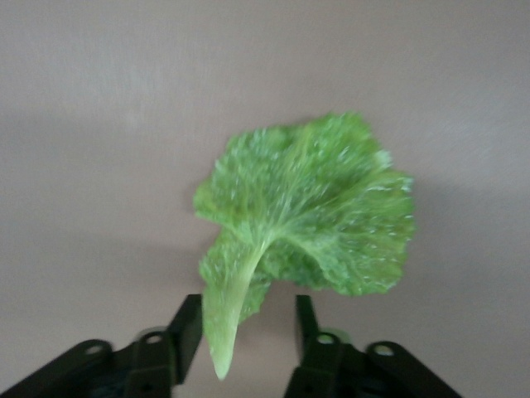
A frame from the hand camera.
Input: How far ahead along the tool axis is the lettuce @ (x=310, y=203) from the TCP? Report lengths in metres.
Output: 0.015
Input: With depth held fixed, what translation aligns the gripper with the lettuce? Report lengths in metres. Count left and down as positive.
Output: (-0.033, -0.061)
